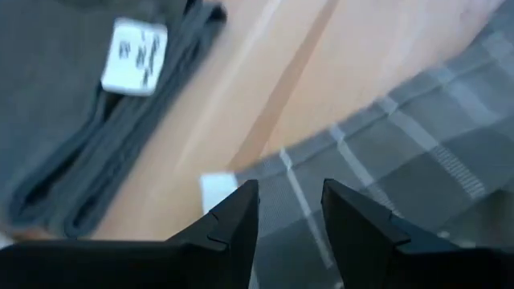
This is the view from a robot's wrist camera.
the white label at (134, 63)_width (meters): 0.04
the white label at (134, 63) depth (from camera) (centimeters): 17
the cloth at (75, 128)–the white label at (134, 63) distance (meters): 0.06
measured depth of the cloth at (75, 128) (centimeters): 16
